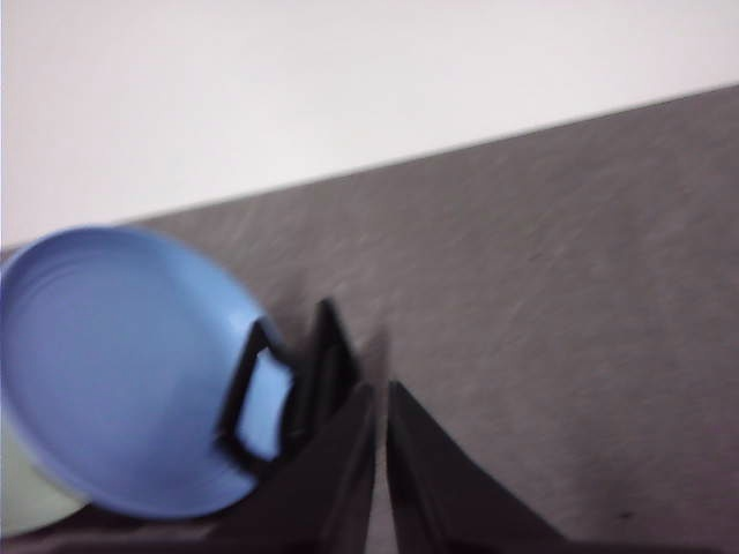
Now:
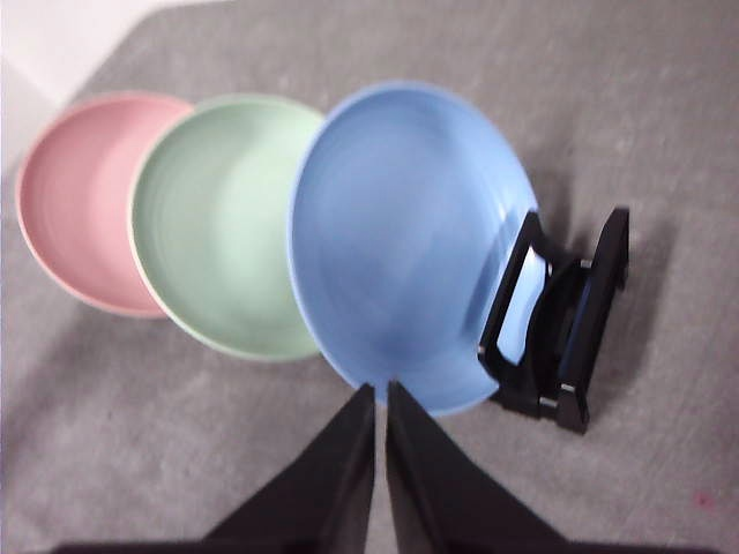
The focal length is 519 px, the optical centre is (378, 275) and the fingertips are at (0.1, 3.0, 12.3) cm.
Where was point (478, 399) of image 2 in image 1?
[236, 500]
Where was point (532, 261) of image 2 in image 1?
[272, 373]
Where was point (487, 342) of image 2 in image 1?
[224, 428]
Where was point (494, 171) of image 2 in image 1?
[227, 302]
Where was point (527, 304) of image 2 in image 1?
[273, 413]
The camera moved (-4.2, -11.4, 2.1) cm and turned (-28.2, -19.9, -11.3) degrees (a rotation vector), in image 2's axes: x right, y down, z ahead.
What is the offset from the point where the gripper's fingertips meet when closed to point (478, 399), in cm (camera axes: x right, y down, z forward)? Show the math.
Match in image 1: (236, 500)
Lens distortion: small
With the camera's turn undone = (236, 500) rotated by (28.2, 19.9, 11.3) degrees = (413, 217)
Shift in y = 217 - 399 = -182 px
Pixels from centre = 217 - 275 = -58 px
Depth = (focal length · move down - pixels from centre · move ahead) / shift = (519 · (-11.4) - (-58) · 2.1) / (-182) = (-5916.6 - (-121.8)) / (-182) = -5794.8 / (-182) = 31.8 cm
Right of the camera = (x - centre x) · depth / focal length = (478 - 378) · 31.8 / 519 = 6.1 cm
Down from the camera = (y - centre y) · depth / focal length = (399 - 275) · 31.8 / 519 = 7.6 cm
From the fingertips = (right, down, depth) - fingertips = (6.1, 7.6, 31.8) - (0.1, 3.0, 12.3) = (6.0, 4.6, 19.5) cm
Between the fingers? no
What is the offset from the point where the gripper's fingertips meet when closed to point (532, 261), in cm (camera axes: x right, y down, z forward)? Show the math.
Match in image 1: (272, 373)
Lens distortion: small
With the camera's turn undone = (272, 373) rotated by (28.2, 19.9, 11.3) degrees = (465, 106)
Shift in y = 106 - 261 = -155 px
Pixels from centre = 106 - 275 = -169 px
Depth = (focal length · move down - pixels from centre · move ahead) / shift = (519 · (-11.4) - (-169) · 2.1) / (-155) = (-5916.6 - (-354.9)) / (-155) = -5561.7 / (-155) = 35.9 cm
Right of the camera = (x - centre x) · depth / focal length = (532 - 378) · 35.9 / 519 = 10.7 cm
Down from the camera = (y - centre y) · depth / focal length = (261 - 275) · 35.9 / 519 = -1.0 cm
From the fingertips = (right, down, depth) - fingertips = (10.7, -1.0, 35.9) - (0.1, 3.0, 12.3) = (10.6, -4.0, 23.6) cm
Between the fingers? no
